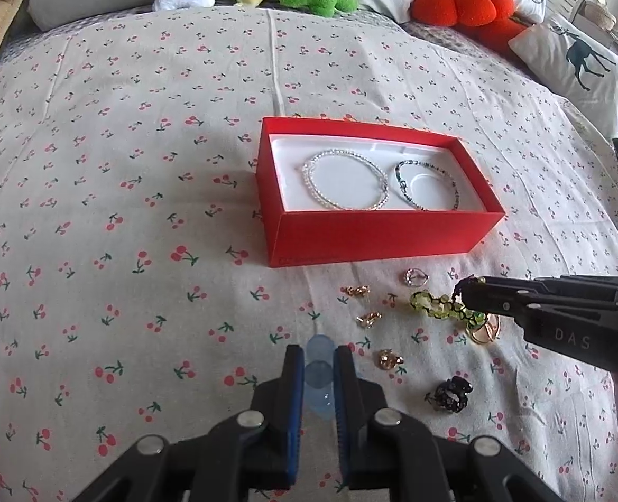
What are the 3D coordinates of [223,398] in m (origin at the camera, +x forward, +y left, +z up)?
(0.164, 0.049, -0.082)

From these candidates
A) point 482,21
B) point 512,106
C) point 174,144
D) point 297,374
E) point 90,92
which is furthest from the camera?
point 482,21

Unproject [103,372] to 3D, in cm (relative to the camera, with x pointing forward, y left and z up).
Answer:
(15.3, 12.1, -6.8)

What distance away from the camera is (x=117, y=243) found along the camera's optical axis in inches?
7.80

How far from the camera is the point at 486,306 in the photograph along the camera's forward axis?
0.597 ft

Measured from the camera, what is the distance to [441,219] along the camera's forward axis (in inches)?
8.25

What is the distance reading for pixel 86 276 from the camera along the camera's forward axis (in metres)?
0.182

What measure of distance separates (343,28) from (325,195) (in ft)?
1.157

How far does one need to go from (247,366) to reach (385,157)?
19.2 centimetres

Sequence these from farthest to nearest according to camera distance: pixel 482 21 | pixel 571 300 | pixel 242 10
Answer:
pixel 482 21 → pixel 242 10 → pixel 571 300

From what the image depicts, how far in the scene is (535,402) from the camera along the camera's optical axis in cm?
18.2

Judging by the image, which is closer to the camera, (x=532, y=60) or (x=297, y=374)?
(x=297, y=374)

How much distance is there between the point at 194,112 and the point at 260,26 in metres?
0.200

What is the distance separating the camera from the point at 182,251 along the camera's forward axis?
0.205 metres

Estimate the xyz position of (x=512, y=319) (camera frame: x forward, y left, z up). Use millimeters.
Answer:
(232, -172, -55)

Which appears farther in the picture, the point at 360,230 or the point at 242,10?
the point at 242,10

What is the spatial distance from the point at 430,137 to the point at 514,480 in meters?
0.271

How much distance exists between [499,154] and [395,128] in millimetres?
224

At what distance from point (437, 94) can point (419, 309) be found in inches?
13.88

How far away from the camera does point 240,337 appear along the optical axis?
0.603ft

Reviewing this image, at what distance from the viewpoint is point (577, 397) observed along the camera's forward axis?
0.612 ft

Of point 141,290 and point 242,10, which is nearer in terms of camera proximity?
point 141,290

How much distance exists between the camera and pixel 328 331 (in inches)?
7.83
